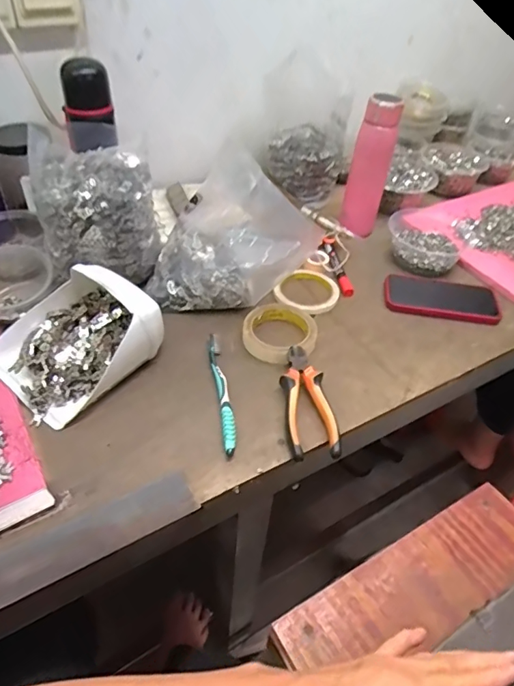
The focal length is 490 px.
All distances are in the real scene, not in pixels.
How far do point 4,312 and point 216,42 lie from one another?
0.595m

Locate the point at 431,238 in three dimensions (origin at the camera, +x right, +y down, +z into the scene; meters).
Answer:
(0.293, -0.175, 0.819)

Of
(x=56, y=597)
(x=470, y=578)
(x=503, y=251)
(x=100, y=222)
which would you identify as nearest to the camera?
(x=56, y=597)

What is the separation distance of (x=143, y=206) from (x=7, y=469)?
0.346m

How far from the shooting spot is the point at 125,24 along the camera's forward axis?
752 millimetres

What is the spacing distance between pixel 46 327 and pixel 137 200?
19.4cm

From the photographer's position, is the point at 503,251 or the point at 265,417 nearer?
the point at 265,417

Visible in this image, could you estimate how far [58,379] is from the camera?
21.96 inches

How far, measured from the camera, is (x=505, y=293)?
75.1 cm

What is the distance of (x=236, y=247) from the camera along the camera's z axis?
26.00 inches

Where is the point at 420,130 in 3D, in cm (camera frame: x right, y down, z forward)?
(36.3, -46.9, 108.0)

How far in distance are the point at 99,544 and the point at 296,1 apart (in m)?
0.938

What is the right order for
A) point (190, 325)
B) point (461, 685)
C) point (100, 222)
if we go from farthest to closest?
point (190, 325) > point (100, 222) > point (461, 685)

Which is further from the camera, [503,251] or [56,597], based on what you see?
[503,251]

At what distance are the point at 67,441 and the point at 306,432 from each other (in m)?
0.263

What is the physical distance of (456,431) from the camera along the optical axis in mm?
1295

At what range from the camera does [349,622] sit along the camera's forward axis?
45.3 centimetres

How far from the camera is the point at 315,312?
0.702m

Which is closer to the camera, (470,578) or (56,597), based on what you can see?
(56,597)

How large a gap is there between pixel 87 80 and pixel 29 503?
0.564m

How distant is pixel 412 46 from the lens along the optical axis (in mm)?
1081

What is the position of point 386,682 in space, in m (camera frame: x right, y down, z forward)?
(0.082, 0.217, 0.308)

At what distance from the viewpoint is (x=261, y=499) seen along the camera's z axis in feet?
1.871
